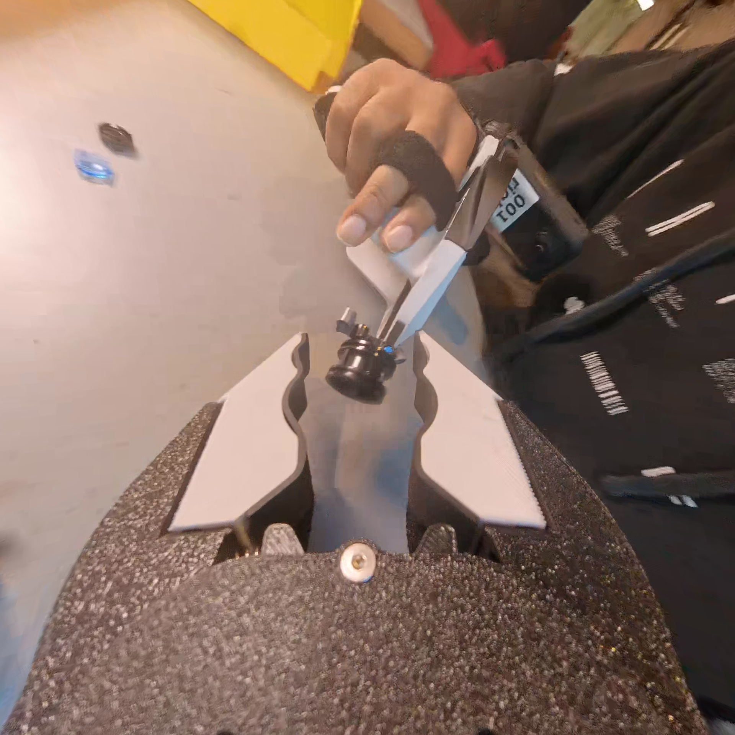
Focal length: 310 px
the point at x=35, y=267 z-depth (inches) = 5.3
distance from camera to the point at x=550, y=115 (inches) = 11.8
camera depth of the point at x=48, y=560 (inches) = 4.0
